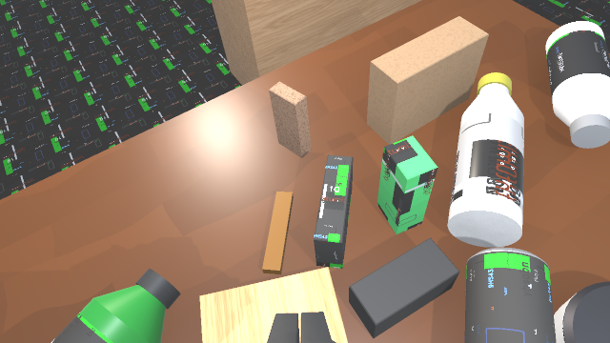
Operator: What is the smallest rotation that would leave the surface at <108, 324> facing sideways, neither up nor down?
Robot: Approximately 78 deg
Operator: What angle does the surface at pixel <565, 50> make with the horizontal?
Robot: Approximately 46 deg
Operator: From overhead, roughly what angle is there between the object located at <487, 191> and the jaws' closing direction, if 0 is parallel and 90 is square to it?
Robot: Approximately 71 deg
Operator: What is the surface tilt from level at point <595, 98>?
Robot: Approximately 26 deg
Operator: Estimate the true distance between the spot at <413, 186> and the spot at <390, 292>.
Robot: Approximately 76 millimetres
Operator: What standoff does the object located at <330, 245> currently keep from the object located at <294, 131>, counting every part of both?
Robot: Approximately 41 millimetres
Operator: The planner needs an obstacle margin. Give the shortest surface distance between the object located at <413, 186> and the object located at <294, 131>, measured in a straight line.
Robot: Approximately 86 millimetres
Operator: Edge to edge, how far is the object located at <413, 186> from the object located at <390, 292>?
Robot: Approximately 26 millimetres
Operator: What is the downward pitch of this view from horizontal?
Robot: Approximately 53 deg
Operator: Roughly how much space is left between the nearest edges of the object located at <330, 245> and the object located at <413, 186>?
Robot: Approximately 23 millimetres
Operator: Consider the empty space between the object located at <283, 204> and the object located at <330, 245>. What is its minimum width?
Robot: Approximately 27 millimetres
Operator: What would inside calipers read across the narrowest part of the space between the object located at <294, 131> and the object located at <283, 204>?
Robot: Approximately 44 millimetres
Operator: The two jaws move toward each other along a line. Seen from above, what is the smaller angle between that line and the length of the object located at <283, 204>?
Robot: Approximately 81 deg
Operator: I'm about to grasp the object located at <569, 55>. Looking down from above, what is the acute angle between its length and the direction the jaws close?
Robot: Approximately 74 deg
